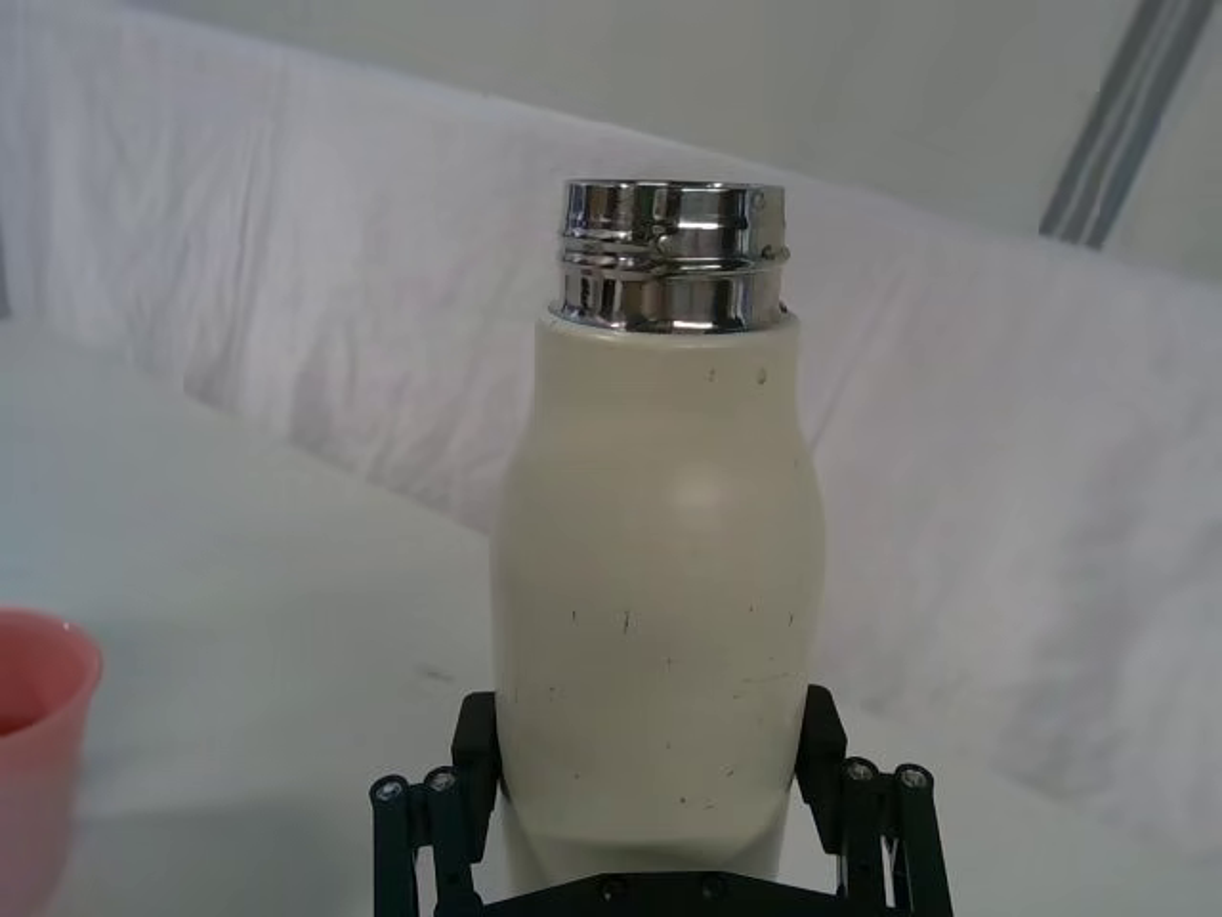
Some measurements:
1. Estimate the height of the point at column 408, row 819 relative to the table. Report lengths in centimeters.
Approximately 15.1 centimeters.
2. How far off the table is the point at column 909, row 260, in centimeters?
Approximately 27.9 centimeters.
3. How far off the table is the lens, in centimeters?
Approximately 25.5 centimeters.
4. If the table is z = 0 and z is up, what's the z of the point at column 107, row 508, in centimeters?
Approximately 0.0 centimeters.
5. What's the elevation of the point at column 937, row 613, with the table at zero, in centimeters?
Approximately 6.4 centimeters.
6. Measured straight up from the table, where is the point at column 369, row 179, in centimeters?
Approximately 22.7 centimeters.
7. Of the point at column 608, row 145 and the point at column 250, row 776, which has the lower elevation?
The point at column 250, row 776.
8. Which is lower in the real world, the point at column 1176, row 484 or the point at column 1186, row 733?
The point at column 1186, row 733.
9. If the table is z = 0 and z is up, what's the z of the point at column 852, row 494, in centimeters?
Approximately 12.2 centimeters.
